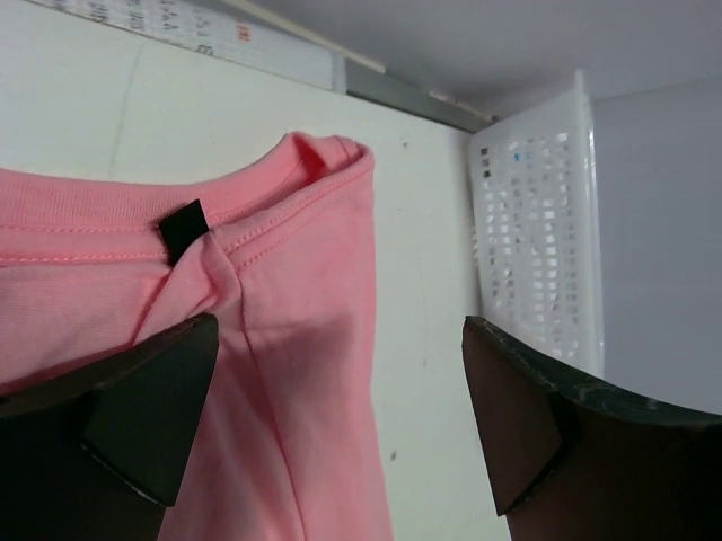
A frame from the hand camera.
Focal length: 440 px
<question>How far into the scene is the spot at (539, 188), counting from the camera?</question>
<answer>Approx. 0.380 meters.</answer>
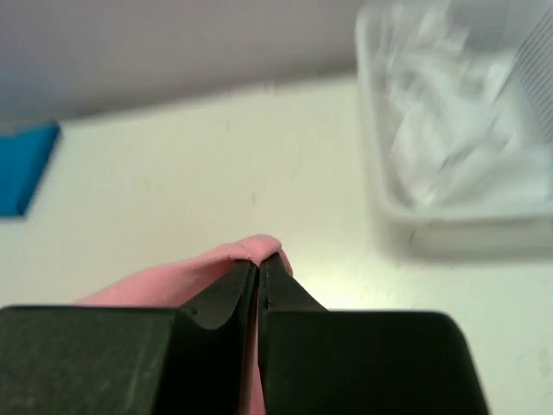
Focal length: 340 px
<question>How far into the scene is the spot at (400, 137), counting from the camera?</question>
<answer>Approx. 0.449 meters.</answer>
